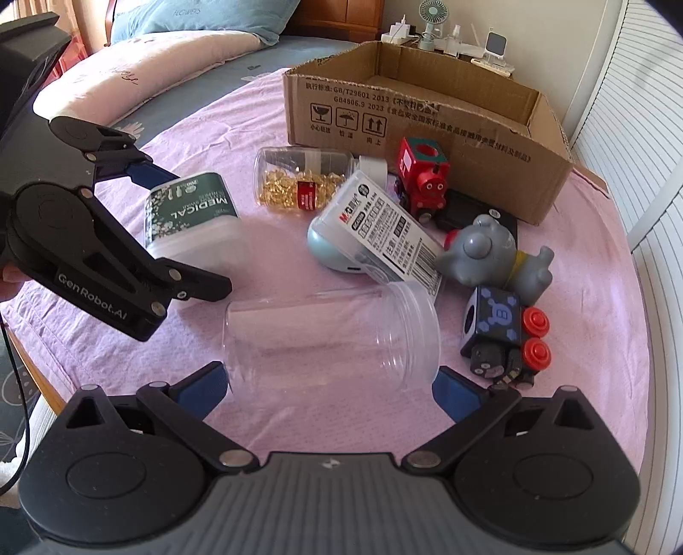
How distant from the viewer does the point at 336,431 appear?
0.149 m

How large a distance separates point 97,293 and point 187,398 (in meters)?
0.052

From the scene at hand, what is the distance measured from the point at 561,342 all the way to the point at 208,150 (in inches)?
14.05

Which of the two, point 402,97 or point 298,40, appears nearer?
point 402,97

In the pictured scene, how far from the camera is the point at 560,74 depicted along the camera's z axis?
753mm

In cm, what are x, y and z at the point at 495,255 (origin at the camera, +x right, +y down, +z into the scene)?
(9.7, -2.3, 16.9)

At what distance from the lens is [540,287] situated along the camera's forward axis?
16.1 centimetres

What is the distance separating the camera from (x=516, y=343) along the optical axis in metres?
0.150

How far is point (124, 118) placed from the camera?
0.519 m

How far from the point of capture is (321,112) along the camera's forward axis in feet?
0.806

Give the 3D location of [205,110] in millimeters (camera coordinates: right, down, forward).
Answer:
(-165, -242, 347)

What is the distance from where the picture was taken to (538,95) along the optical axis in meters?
0.304

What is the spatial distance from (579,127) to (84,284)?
145.6 cm

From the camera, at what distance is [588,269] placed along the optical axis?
221 millimetres

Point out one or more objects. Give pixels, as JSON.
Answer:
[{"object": "clear jar", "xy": [333, 337]}]

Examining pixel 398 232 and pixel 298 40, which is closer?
pixel 398 232

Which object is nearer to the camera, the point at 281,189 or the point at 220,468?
the point at 220,468

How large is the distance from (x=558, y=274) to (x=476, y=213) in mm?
88
